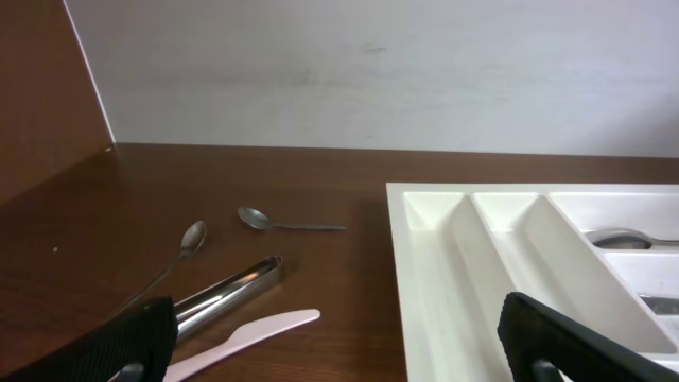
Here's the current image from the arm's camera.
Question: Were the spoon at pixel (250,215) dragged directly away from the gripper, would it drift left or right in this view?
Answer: Left

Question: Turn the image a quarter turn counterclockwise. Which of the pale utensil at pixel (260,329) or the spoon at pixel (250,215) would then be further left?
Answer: The spoon

